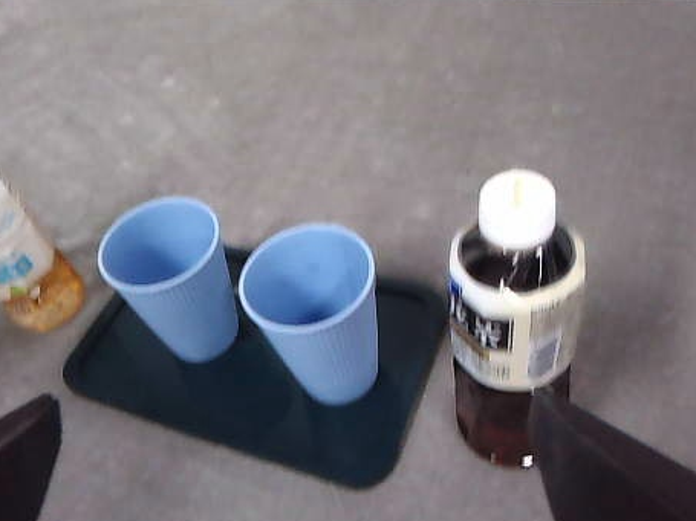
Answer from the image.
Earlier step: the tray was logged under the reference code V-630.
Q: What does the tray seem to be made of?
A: Smooth, hard plastic
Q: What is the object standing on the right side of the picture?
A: It is a bottle of dark liquid with a white cap.
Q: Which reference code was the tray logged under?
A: The tray was logged under the code V-630.
Q: What depth does the camera see the tray at (x=253, y=396) at?
A: Around 19.0 inches.
Q: I need the actual distance from the tray at (x=253, y=396) to the dark bottle at (x=511, y=312), not the on-screen one.
A: Around 9.2 inches.
Q: How wide must the gripper open to fit around the dark bottle at (x=511, y=312)?
A: Around 2.3 inches.
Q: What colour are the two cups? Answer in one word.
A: Blue
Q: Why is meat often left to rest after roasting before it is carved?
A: Resting helps the meat hold on to its juices when it is cut.
